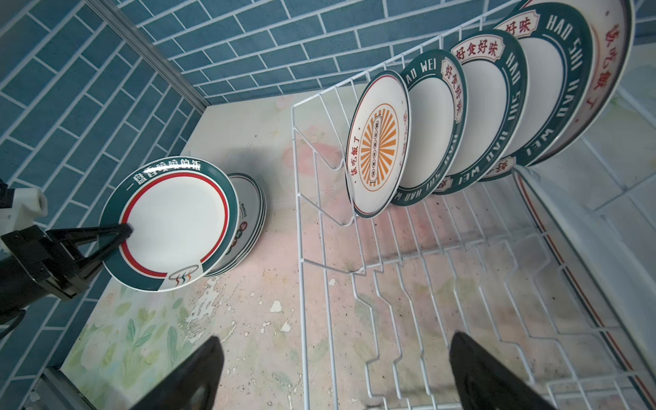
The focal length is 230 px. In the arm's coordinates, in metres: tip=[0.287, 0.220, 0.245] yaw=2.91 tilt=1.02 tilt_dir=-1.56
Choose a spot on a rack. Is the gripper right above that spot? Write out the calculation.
Rack: at (468, 259)
Spot straight below the gripper: (402, 350)
Error right in the image: about 0.098 m
Error up in the image: about 0.095 m
Image right, in the arm's axes = (cos(yaw), sin(yaw)) = (cos(2.91), sin(2.91)) = (-0.973, 0.230)
Image up, in the arm's axes = (-sin(yaw), cos(yaw)) = (-0.230, -0.973)
Move = error right * image right + error up * image up = 0.098 * (-0.973, 0.230) + 0.095 * (-0.230, -0.973) = (-0.117, -0.070) m
New position = tip + move = (0.287, 0.220) + (-0.117, -0.070) = (0.170, 0.150) m
Distance to move = sqrt((-0.117)^2 + (-0.070)^2) = 0.136 m
Lined up (within 0.02 m)? 0.136 >= 0.02, so no
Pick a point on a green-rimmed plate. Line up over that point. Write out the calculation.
Green-rimmed plate: at (490, 57)
Spot straight below the gripper: (402, 350)
Error right in the image: about 0.154 m
Error up in the image: about 0.267 m
Image right, in the arm's axes = (cos(yaw), sin(yaw)) = (cos(2.91), sin(2.91)) = (-0.973, 0.230)
Image up, in the arm's axes = (-sin(yaw), cos(yaw)) = (-0.230, -0.973)
Move = error right * image right + error up * image up = 0.154 * (-0.973, 0.230) + 0.267 * (-0.230, -0.973) = (-0.211, -0.224) m
New position = tip + move = (0.287, 0.220) + (-0.211, -0.224) = (0.076, -0.004) m
Distance to move = sqrt((-0.211)^2 + (-0.224)^2) = 0.308 m
Lined up before the move (within 0.02 m)? 0.308 >= 0.02, so no
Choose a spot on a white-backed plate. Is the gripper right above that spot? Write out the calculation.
White-backed plate: at (379, 133)
Spot straight below the gripper: (402, 350)
Error right in the image: about 0.019 m, after correcting for the viewing angle (in raw pixels, the point is left of the landing spot)
Error up in the image: about 0.248 m
Image right, in the arm's axes = (cos(yaw), sin(yaw)) = (cos(2.91), sin(2.91)) = (-0.973, 0.230)
Image up, in the arm's axes = (-sin(yaw), cos(yaw)) = (-0.230, -0.973)
Move = error right * image right + error up * image up = 0.019 * (-0.973, 0.230) + 0.248 * (-0.230, -0.973) = (-0.076, -0.237) m
New position = tip + move = (0.287, 0.220) + (-0.076, -0.237) = (0.211, -0.017) m
Distance to move = sqrt((-0.076)^2 + (-0.237)^2) = 0.249 m
Lined up (within 0.02 m)? 0.249 >= 0.02, so no
